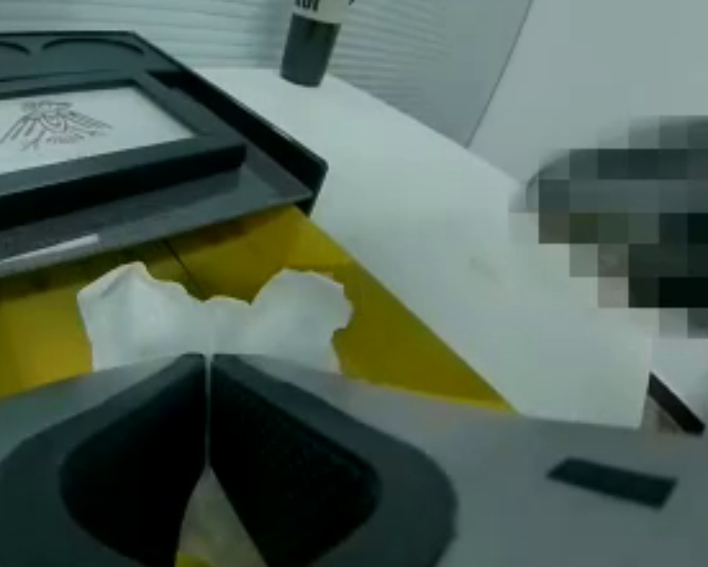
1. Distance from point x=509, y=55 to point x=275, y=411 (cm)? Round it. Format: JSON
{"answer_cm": 166}
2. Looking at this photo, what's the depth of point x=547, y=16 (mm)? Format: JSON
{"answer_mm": 1258}
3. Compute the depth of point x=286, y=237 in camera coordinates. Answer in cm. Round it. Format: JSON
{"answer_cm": 19}
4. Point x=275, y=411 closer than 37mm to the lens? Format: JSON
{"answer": false}
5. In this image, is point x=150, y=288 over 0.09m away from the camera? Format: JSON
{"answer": true}
